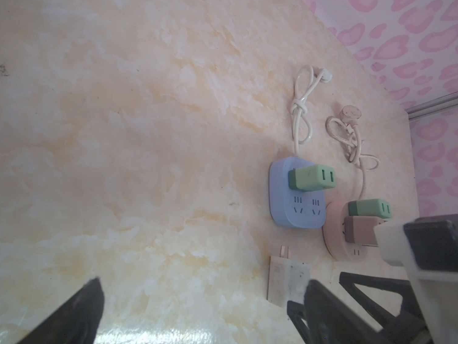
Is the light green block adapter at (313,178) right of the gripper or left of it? Right
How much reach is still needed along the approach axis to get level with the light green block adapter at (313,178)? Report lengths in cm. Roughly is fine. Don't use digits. Seventeen centimetres
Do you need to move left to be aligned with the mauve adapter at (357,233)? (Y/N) N
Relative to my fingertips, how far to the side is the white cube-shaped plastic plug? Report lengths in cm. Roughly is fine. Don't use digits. Eleven centimetres to the right
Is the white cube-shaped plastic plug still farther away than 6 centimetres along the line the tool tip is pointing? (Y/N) Y
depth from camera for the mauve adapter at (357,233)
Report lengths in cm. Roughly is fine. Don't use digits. Thirty-three centimetres
